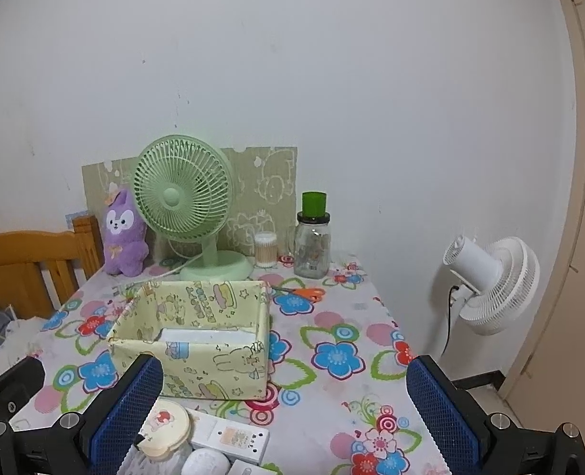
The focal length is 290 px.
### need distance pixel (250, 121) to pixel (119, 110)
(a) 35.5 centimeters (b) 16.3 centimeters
(a) 35.5 centimeters

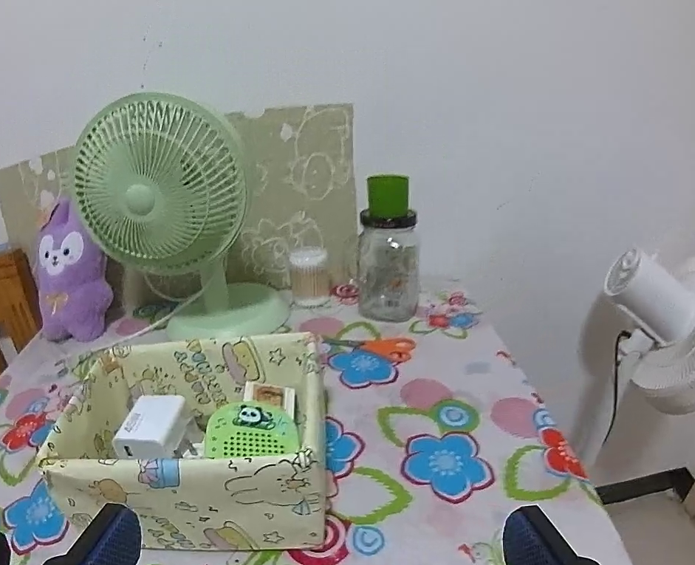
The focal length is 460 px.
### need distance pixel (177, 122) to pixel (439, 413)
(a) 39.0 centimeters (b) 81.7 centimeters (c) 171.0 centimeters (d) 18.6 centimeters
(a) 39.0 centimeters

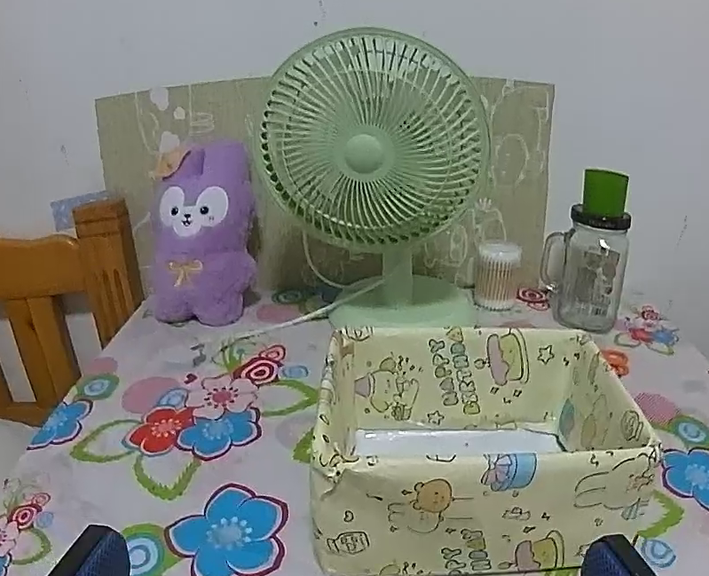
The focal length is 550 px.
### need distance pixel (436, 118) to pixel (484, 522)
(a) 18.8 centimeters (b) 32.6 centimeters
(b) 32.6 centimeters

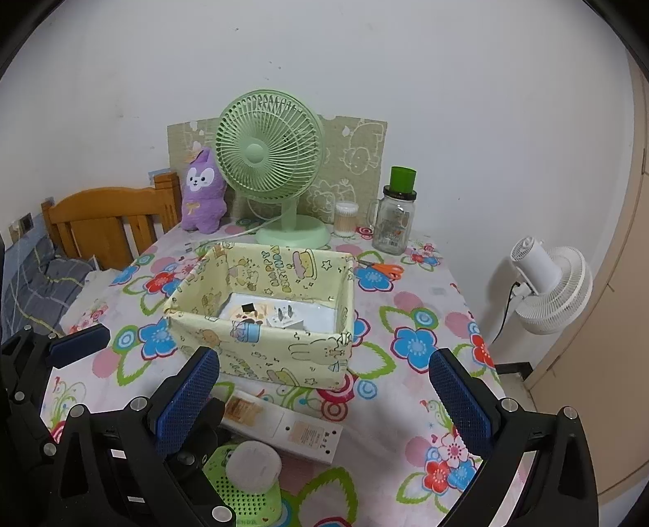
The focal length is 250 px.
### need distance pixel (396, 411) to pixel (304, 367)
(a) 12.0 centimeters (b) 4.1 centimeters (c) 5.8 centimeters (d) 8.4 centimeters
(a) 12.0 centimeters

